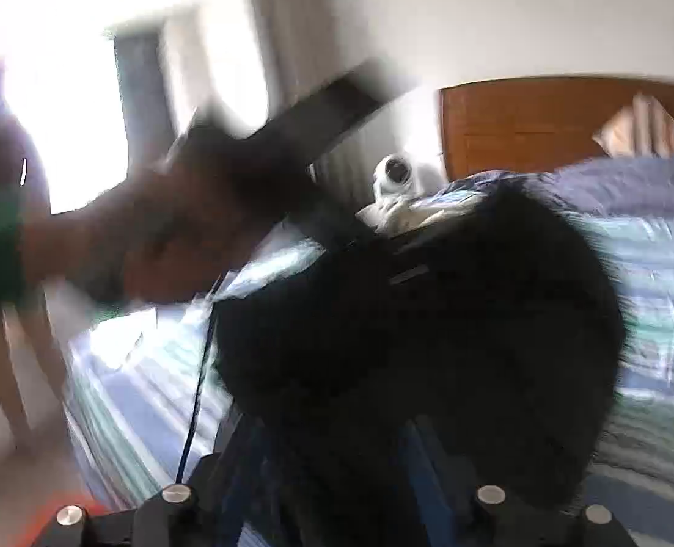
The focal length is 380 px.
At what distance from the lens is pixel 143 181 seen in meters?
0.179

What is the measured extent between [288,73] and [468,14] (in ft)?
3.823

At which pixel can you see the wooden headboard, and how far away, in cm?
[584,126], 137.0 cm

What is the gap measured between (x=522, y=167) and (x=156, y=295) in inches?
73.85

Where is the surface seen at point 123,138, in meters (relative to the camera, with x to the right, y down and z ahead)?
(-1.536, -1.032, 2.305)

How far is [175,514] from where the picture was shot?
6.2cm

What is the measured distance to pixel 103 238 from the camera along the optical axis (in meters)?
0.181

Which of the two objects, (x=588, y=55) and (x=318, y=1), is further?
(x=318, y=1)

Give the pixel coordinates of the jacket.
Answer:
[431, 327]

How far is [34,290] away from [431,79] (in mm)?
2256

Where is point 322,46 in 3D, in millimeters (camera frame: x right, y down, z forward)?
(-90, -1553, 2223)

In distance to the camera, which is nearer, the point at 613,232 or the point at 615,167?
the point at 613,232

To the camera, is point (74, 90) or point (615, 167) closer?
point (615, 167)

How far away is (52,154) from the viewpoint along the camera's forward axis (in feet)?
6.341

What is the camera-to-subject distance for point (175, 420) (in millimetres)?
421

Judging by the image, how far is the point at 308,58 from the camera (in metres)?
2.169

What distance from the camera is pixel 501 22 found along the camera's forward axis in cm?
151.8

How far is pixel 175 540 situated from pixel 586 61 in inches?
81.89

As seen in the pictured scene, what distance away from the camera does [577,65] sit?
135.1 centimetres
